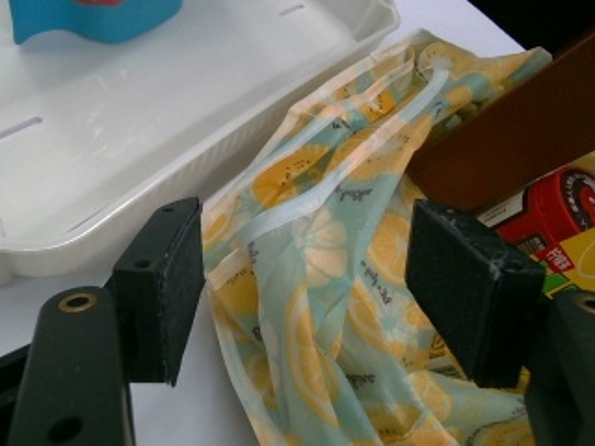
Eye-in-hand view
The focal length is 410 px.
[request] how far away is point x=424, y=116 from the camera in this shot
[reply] 19.2 centimeters.
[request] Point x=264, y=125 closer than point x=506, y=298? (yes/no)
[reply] No.
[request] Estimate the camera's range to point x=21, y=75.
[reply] 18.5 centimeters.
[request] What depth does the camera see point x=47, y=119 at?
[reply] 18.1 centimeters.
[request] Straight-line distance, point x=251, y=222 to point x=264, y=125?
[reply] 9.4 centimeters.
